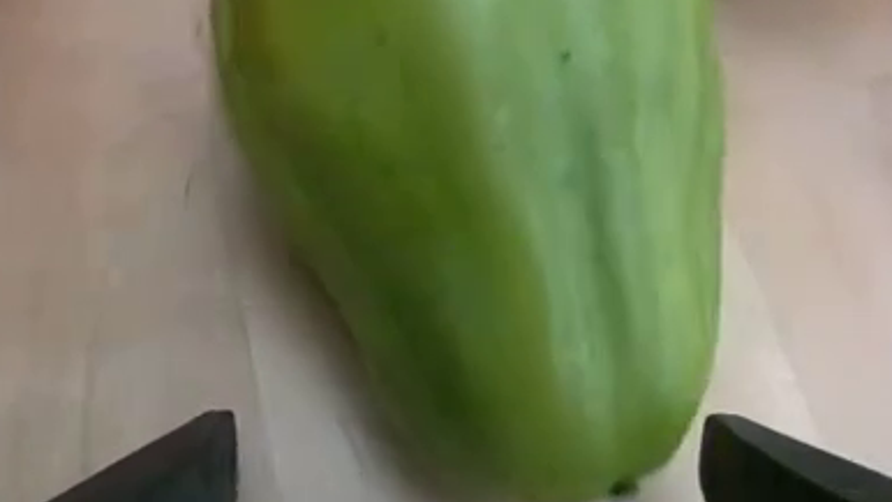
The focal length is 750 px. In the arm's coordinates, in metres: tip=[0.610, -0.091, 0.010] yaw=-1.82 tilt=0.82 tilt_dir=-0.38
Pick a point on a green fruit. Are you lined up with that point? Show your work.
Green fruit: at (470, 58)
Where the gripper would land if it went straight down: (476, 444)
Offset right in the picture ≈ -0.009 m
Offset up in the picture ≈ 0.032 m
Picture right, in the arm's axes = (cos(yaw), sin(yaw)) = (cos(-1.82), sin(-1.82)) = (-0.247, -0.969)
Picture up, in the arm's axes = (-sin(yaw), cos(yaw)) = (0.969, -0.247)
Move = offset right × picture right + offset up × picture up = -0.009 × (-0.247, -0.969) + 0.032 × (0.969, -0.247) = (0.033, 0.001) m
New position = tip + move = (0.610, -0.091) + (0.033, 0.001) = (0.643, -0.090) m
Distance to move = √(0.033² + 0.001²) = 0.033 m
Lined up (within 0.02 m)? 0.033 ≥ 0.02, so no
